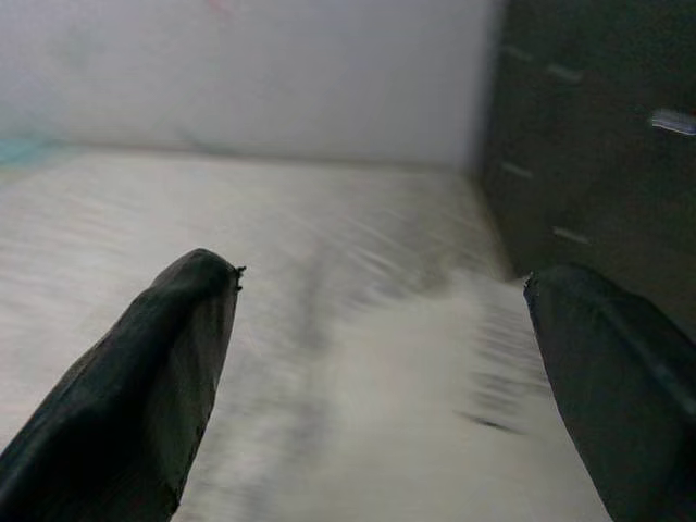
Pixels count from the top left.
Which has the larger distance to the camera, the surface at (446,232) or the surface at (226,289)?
surface at (446,232)
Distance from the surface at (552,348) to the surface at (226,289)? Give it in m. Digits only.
0.070
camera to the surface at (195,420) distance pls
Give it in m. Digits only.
0.080
